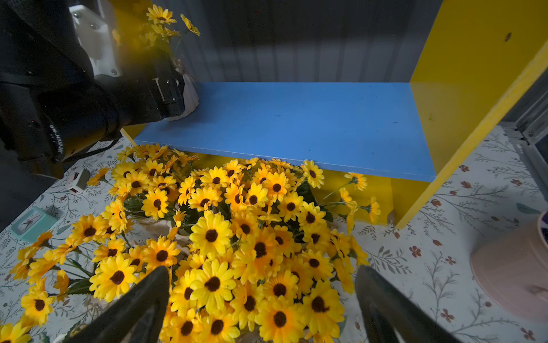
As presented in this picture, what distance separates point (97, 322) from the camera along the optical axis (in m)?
0.063

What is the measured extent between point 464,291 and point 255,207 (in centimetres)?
32.8

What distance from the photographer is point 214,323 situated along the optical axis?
0.169 metres

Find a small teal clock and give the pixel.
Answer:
(30,223)

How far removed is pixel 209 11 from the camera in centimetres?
50.1

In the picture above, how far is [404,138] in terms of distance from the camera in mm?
275

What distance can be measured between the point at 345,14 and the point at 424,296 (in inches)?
20.38

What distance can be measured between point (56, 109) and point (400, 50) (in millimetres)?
604

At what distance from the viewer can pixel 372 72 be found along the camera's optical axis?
0.496 metres

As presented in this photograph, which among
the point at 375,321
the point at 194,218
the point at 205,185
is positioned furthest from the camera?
the point at 194,218

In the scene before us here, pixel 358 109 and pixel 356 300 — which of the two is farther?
pixel 358 109

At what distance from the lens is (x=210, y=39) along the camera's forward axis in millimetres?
552

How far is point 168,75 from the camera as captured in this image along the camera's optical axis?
0.265 meters

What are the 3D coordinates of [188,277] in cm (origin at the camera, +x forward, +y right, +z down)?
(19.8, -8.0, 10.5)

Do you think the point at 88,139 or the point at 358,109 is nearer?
the point at 88,139

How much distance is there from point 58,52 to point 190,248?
20.4cm

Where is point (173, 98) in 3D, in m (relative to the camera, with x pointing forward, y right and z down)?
(0.274, -0.131, -0.093)

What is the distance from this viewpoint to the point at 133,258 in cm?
22.5
